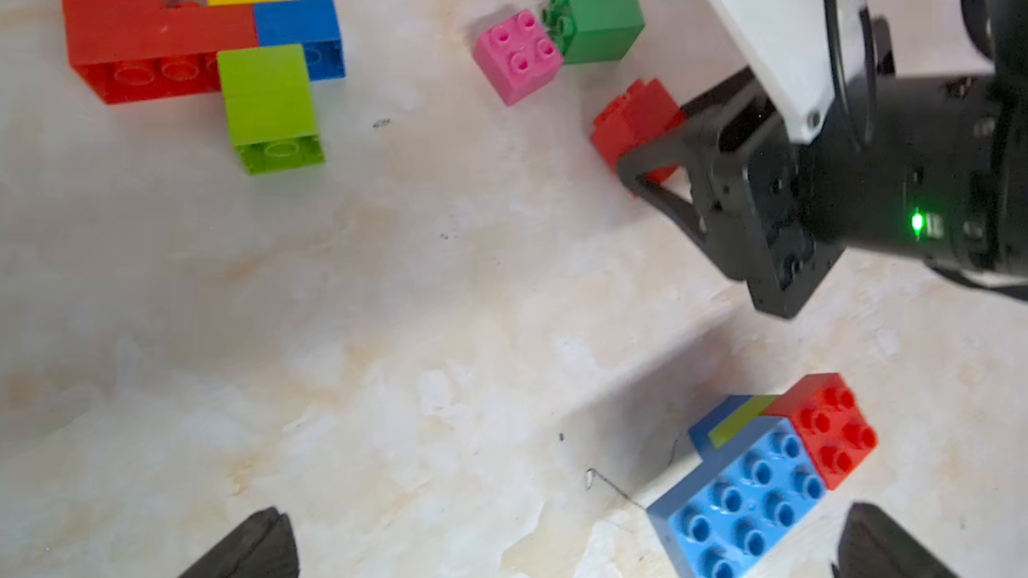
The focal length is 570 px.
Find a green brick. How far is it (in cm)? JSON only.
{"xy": [593, 22], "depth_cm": 28.1}
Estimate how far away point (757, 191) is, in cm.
18.5
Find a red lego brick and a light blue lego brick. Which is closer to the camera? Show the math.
Red lego brick: at (645, 113), depth ~ 27.0 cm
Light blue lego brick: at (740, 502), depth ~ 20.8 cm
Comparison: 20.8 < 27.0
Closer to the camera: light blue lego brick
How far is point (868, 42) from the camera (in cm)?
17.9
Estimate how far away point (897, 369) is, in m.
0.319
